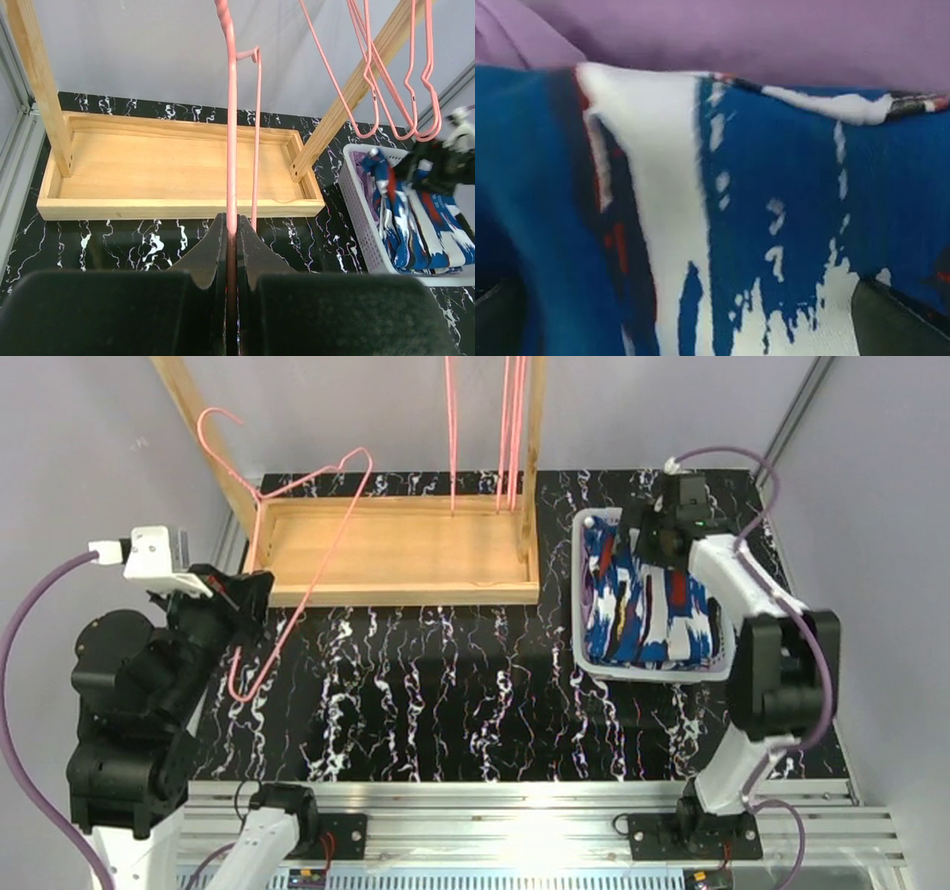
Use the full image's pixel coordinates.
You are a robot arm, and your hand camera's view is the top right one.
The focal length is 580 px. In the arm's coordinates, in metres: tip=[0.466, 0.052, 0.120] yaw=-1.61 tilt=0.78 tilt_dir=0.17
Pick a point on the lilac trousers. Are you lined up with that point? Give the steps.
Lilac trousers: at (807, 7)
Going straight down, the gripper lands at: (688, 294)
Offset right in the picture: about 0.029 m
Offset up in the picture: about 0.079 m
Picture right, in the arm's axes = (cos(yaw), sin(yaw)) = (cos(-1.61), sin(-1.61)) = (-0.039, -0.999)
Picture up, in the arm's axes = (-sin(yaw), cos(yaw)) = (0.999, -0.039)
Move = offset right * picture right + offset up * picture up = 0.029 * (-0.039, -0.999) + 0.079 * (0.999, -0.039) = (0.078, -0.032) m
Target = tip + move = (0.466, 0.052) + (0.078, -0.032) = (0.544, 0.020) m
Distance to move = sqrt(0.078^2 + (-0.032)^2) = 0.084 m
Lined up (within 0.02 m)? 0.084 >= 0.02, so no
